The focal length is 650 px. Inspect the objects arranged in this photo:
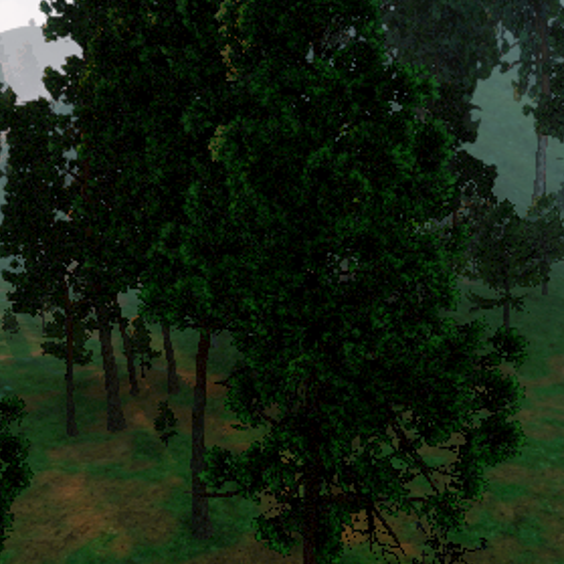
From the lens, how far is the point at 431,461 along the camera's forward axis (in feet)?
159

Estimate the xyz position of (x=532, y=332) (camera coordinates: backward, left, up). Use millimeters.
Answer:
(-69032, -25108, -4548)

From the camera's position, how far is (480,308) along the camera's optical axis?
7345 cm

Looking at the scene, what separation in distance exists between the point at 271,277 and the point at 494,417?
8.09 m

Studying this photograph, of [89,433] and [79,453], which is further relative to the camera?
[89,433]

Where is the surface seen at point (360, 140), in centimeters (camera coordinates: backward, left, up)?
(-1691, -201, 382)

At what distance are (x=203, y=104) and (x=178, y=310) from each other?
761cm

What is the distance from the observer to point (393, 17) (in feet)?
253

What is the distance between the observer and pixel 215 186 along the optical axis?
2895 cm

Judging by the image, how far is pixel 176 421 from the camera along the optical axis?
55858mm

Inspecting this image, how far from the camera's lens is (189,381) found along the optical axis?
6181 centimetres

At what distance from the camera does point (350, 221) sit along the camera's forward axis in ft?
54.3

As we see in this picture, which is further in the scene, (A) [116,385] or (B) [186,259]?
(A) [116,385]

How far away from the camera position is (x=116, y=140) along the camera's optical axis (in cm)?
2952

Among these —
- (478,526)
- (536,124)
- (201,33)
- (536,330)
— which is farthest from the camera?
(536,124)

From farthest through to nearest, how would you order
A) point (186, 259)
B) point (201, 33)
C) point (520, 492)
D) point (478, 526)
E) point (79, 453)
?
point (79, 453)
point (520, 492)
point (478, 526)
point (201, 33)
point (186, 259)

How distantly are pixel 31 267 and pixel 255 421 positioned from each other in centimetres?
3308

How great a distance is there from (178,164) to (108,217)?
8.61 m

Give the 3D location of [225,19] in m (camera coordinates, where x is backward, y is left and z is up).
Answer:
(-16.81, 1.57, 7.21)

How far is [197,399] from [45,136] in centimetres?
2253

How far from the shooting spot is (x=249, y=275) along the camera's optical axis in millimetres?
18197

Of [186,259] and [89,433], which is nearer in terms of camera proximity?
[186,259]

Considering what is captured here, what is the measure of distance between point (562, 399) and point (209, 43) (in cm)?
4663
